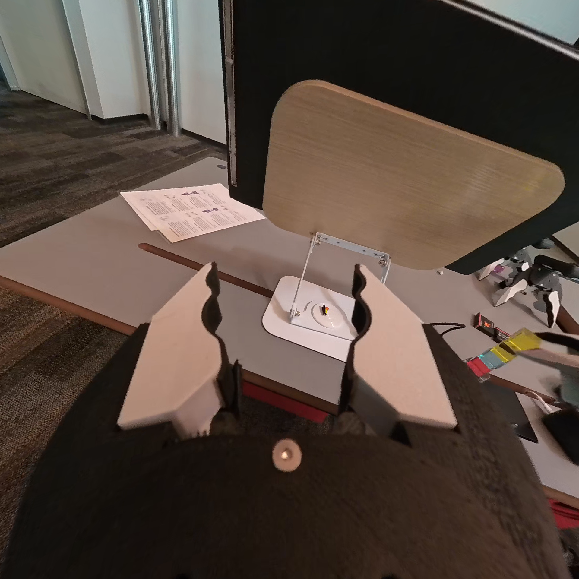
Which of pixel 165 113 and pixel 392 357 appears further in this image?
pixel 165 113

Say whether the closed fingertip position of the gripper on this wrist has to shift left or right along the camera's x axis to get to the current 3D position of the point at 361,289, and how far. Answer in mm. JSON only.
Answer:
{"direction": "right", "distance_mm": 35}

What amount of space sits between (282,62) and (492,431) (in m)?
0.312

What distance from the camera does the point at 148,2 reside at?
2320 millimetres

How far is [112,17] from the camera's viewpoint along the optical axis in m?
2.327

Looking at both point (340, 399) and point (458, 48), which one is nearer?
point (458, 48)

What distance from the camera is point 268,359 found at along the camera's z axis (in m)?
0.385

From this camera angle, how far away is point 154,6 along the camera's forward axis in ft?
7.668

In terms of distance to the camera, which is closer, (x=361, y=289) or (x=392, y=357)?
(x=392, y=357)

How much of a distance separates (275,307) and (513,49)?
0.403 m

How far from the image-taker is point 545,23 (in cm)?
336.1

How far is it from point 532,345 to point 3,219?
7.322ft

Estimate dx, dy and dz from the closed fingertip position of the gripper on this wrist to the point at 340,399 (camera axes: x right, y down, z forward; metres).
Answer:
(0.074, 0.175, 0.202)

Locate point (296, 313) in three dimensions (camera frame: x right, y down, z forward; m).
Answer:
(0.012, 0.043, 0.434)

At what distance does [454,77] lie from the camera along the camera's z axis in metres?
0.212

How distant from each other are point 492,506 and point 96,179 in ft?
8.369

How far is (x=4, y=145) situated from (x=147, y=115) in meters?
1.765

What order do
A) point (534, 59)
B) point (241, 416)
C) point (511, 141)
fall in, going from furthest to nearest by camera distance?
1. point (241, 416)
2. point (511, 141)
3. point (534, 59)

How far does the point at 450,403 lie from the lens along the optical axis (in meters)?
0.064

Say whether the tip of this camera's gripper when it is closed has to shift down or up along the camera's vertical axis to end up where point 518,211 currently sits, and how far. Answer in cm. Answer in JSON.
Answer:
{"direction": "up", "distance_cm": 8.2}

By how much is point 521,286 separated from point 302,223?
0.663 metres

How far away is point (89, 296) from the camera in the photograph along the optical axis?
0.381m

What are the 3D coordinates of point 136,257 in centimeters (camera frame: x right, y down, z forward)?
(-29.2, -6.1, 46.3)

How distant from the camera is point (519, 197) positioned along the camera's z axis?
28.8 centimetres

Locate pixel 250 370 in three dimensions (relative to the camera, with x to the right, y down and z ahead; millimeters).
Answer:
(-59, 121, 363)

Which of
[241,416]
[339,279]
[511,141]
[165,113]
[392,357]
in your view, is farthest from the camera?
[165,113]

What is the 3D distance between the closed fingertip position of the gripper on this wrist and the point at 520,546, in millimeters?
131
